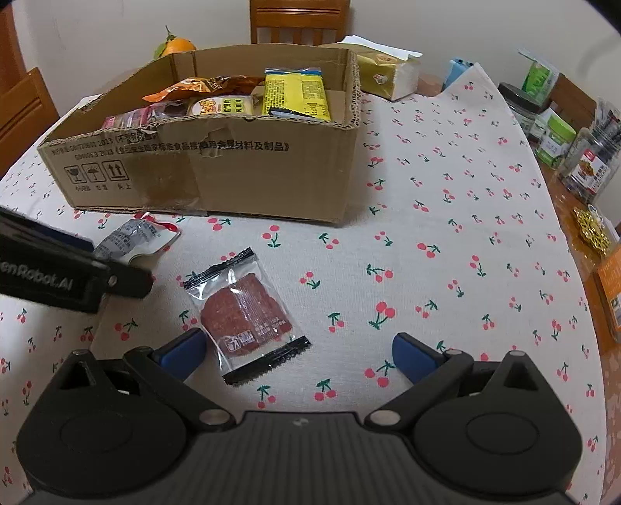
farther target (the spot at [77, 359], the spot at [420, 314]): the spot at [420, 314]
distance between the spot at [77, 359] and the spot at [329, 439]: 8.1 cm
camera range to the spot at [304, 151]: 15.0 cm
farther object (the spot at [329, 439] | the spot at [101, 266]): the spot at [101, 266]
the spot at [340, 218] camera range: 19.1 cm
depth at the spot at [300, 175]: 16.4 cm
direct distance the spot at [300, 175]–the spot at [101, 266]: 11.7 cm
